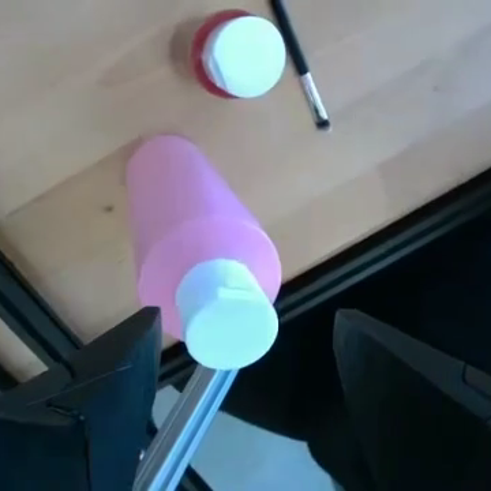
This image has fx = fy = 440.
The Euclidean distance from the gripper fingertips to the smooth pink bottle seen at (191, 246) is 38mm.
